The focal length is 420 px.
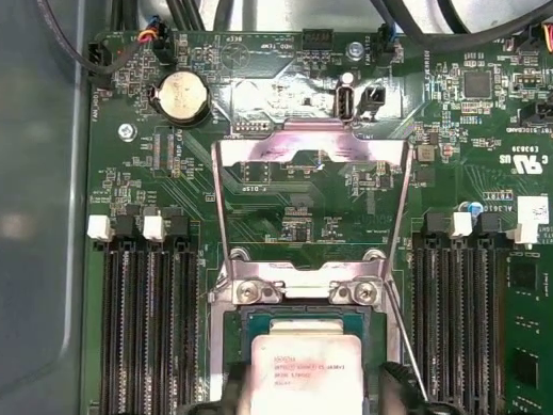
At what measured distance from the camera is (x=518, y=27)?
0.168 m

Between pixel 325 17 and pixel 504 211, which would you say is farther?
pixel 325 17

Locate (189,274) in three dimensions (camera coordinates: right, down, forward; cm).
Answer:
(-3.5, 2.7, 17.1)

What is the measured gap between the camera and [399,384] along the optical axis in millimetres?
129

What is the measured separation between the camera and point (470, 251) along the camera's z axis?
0.543 ft

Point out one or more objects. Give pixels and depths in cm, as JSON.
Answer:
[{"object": "round coin cell battery", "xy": [184, 96], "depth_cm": 17.3}, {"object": "cpu cover", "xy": [312, 140], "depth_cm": 17.5}]

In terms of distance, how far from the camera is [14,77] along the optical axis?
5.31 inches

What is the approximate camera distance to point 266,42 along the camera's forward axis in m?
0.180

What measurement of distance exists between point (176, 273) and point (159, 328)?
2.3 cm

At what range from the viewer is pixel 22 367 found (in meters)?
0.139

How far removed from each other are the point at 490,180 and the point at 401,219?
41mm

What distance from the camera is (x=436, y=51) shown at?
6.59 inches

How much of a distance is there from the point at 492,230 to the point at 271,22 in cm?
13.1

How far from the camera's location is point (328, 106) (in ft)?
0.580

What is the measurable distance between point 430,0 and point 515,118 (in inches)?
2.65

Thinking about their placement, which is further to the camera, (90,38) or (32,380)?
(90,38)

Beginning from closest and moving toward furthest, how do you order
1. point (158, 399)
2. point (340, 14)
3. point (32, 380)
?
1. point (32, 380)
2. point (158, 399)
3. point (340, 14)

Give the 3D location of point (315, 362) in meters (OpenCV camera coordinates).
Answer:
(0.015, 0.059, 0.160)
